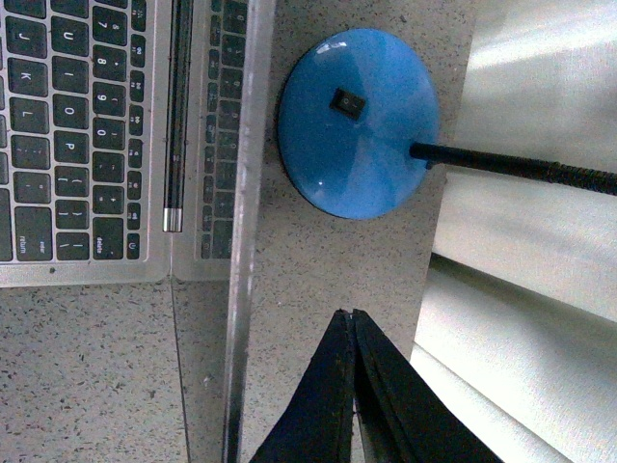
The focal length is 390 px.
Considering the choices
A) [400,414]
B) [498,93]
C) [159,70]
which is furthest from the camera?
[498,93]

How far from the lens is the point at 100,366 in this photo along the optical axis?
25.4cm

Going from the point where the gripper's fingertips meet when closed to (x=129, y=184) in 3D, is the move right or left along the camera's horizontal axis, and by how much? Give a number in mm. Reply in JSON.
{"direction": "left", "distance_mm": 115}

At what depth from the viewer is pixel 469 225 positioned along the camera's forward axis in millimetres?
328

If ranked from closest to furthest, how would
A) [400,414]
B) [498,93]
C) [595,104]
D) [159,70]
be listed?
[400,414], [159,70], [595,104], [498,93]

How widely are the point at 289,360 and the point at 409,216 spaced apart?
0.162m

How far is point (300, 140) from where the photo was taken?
0.263 m

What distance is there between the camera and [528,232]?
277 millimetres

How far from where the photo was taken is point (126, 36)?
210mm

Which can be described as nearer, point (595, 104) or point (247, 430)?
point (595, 104)

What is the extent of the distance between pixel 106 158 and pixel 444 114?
268 mm

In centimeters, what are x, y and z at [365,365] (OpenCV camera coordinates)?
(1.2, 2.7, 8.1)

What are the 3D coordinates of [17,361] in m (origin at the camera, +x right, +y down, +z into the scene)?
(-0.178, 0.076, 0.232)

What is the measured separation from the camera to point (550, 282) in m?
0.263

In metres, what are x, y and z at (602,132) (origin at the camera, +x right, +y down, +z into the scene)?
(0.197, -0.070, 0.256)

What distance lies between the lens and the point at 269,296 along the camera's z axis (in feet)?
0.977

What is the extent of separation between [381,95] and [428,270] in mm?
193

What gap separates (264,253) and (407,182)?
4.98 inches

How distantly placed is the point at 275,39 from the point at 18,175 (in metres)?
0.173

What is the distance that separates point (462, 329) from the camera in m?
0.331

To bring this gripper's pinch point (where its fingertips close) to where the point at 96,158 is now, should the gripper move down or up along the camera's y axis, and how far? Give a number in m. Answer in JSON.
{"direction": "up", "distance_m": 0.067}

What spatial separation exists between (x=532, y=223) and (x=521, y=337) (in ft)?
0.290

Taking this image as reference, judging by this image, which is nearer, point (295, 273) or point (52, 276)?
point (52, 276)

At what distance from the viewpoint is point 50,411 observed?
247mm

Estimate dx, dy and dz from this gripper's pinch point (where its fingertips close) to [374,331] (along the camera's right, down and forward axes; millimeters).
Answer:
(7, -1, -12)

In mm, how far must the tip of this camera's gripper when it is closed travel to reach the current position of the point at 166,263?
180
